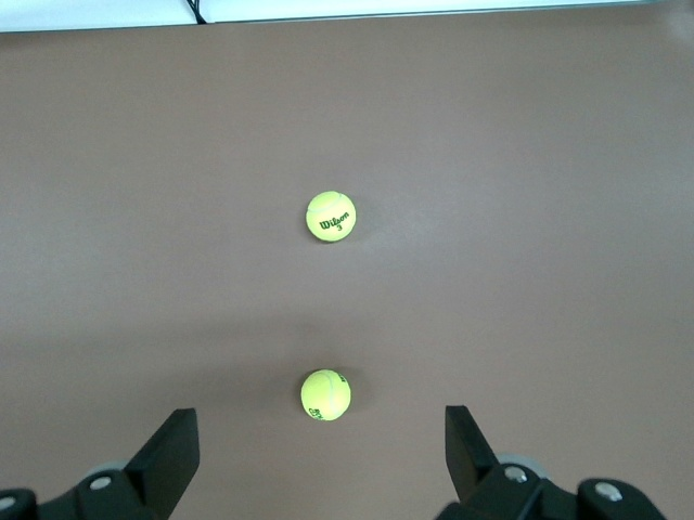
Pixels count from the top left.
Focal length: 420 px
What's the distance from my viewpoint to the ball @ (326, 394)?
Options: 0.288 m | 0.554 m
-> 0.554 m
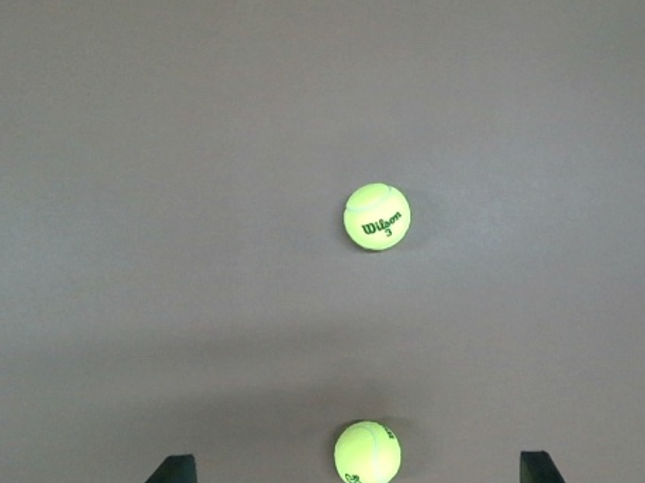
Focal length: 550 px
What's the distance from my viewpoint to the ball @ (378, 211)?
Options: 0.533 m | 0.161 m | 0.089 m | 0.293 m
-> 0.533 m
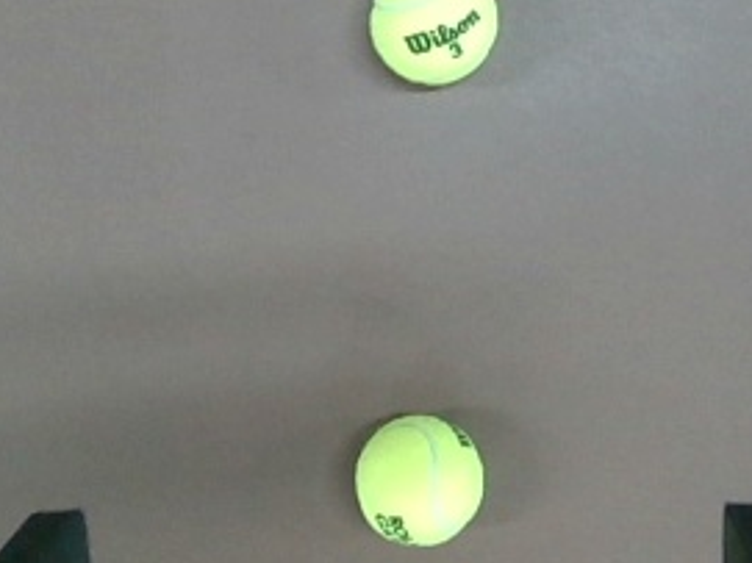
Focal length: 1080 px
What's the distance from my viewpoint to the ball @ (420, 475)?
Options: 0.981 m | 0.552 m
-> 0.552 m
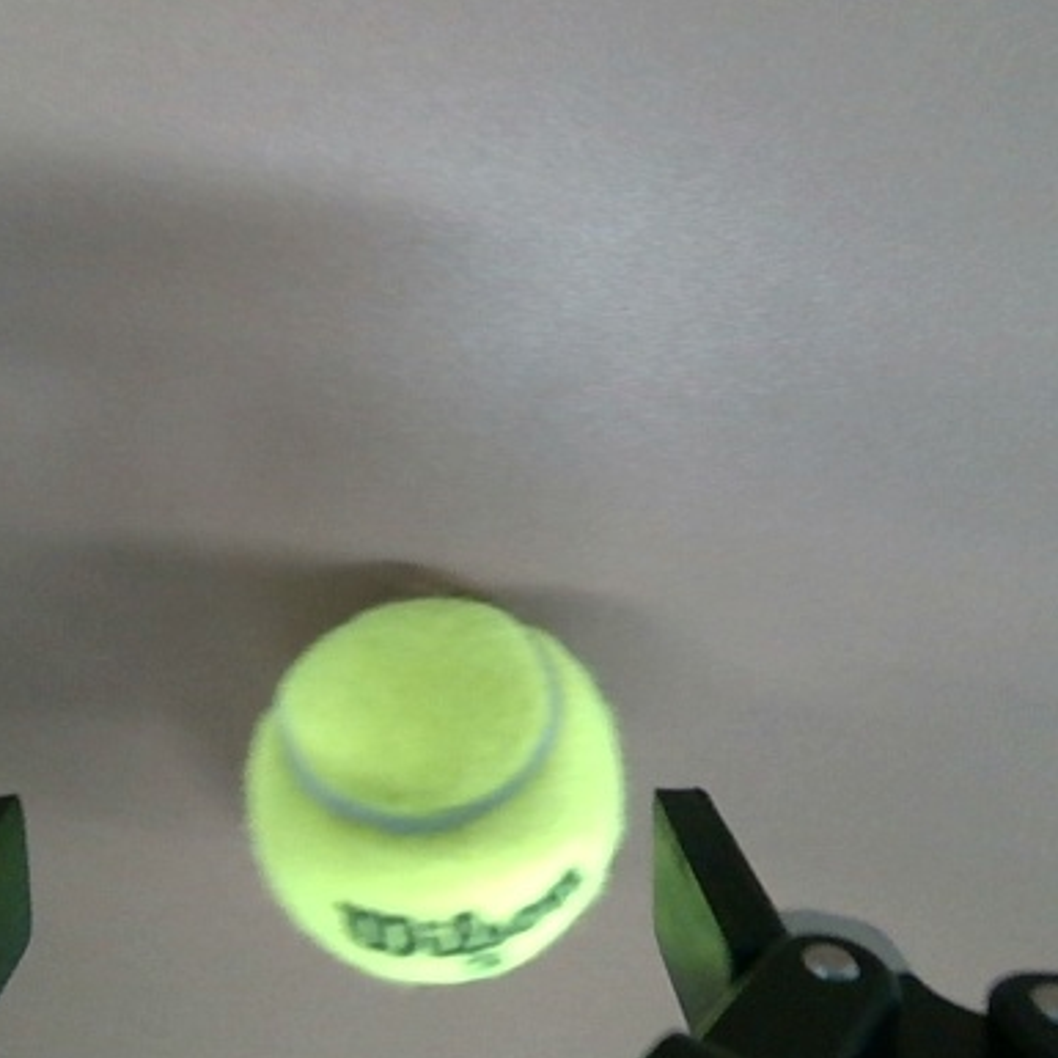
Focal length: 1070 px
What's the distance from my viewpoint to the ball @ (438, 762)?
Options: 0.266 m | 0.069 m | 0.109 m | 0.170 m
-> 0.170 m
